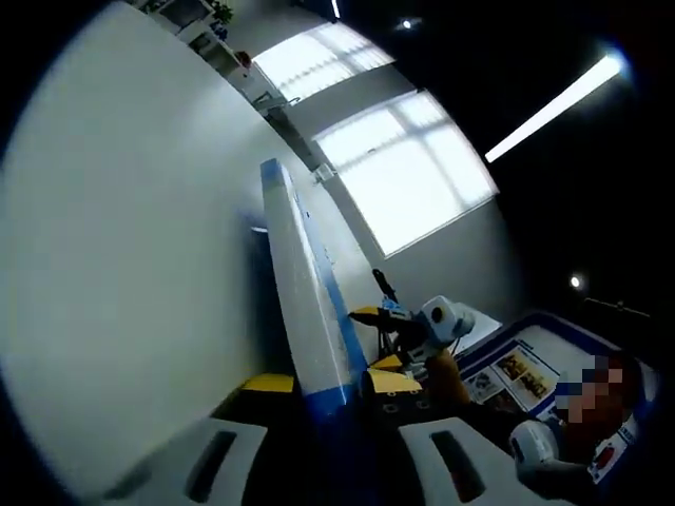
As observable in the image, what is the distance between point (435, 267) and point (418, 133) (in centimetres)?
169.8

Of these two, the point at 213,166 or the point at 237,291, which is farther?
the point at 213,166

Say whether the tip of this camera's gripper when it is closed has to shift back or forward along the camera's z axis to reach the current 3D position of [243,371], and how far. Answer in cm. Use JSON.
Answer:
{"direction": "back", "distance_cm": 2.2}

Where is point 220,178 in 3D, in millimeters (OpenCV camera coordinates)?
(-110, -86, 181)

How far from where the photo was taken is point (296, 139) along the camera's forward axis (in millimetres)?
2491

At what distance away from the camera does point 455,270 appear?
91.70 inches

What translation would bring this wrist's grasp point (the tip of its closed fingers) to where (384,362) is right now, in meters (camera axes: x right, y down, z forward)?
(0.071, 0.081, 0.163)

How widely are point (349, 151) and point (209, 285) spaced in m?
2.798

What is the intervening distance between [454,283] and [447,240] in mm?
497

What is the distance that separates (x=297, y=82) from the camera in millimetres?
2536

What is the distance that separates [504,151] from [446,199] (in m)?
0.955

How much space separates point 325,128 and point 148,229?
303.5cm

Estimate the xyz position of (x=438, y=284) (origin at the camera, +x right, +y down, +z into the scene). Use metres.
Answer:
(1.187, 0.184, 2.376)

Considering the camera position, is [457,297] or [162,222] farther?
[457,297]

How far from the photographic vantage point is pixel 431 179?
2.320m

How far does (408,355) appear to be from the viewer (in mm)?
309

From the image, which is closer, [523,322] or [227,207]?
[227,207]

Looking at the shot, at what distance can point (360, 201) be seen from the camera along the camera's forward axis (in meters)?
2.507

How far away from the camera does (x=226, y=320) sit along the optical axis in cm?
11.1

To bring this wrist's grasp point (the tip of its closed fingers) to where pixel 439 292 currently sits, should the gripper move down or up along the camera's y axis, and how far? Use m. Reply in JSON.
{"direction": "down", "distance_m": 0.232}

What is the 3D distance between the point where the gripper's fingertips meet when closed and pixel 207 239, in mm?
107

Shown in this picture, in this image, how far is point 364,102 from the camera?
2383 mm

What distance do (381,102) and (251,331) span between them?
3.229 meters

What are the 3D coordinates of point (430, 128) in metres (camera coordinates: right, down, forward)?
(1.228, -1.802, 2.256)

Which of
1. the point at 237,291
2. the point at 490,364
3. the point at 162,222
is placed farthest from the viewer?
the point at 490,364

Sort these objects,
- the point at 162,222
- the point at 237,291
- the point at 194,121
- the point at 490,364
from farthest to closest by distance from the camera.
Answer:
the point at 490,364 > the point at 194,121 > the point at 237,291 > the point at 162,222

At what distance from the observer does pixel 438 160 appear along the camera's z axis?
228.2 cm
